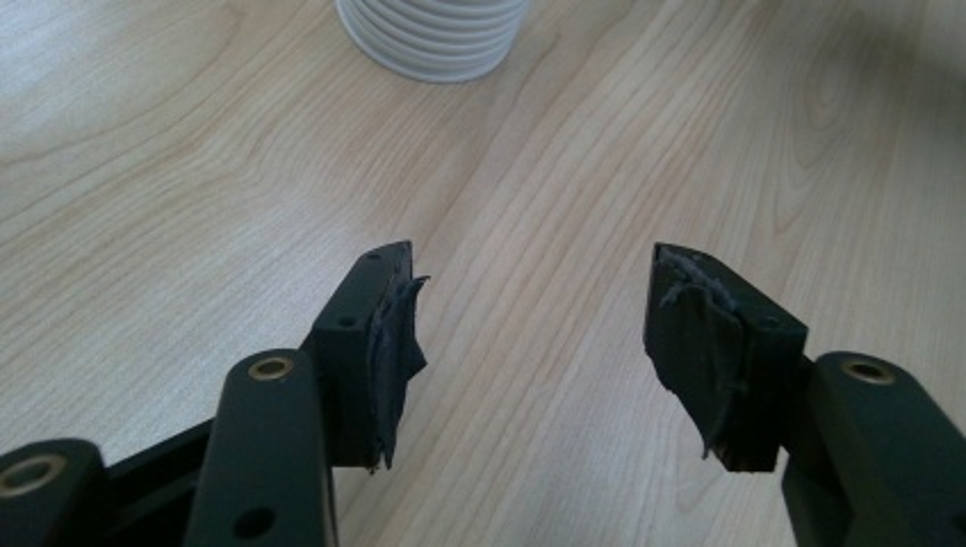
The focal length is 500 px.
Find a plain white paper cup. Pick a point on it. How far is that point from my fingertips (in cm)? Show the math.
Where the fingertips would meet: at (525, 306), depth ≈ 11.4 cm
Plain white paper cup: at (440, 39), depth ≈ 17.1 cm
Forward = object depth - fingertip depth = 17.1 - 11.4 = 5.7 cm
Right of the fingertips ≈ -2.4 cm
Down from the fingertips ≈ -8.8 cm
Total distance = sqrt(forward^2 + right^2 + down^2) = sqrt(5.7^2 + (-2.4)^2 + (-8.8)^2) = 10.8 cm
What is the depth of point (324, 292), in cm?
14.9
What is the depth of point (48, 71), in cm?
15.0
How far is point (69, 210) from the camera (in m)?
0.14
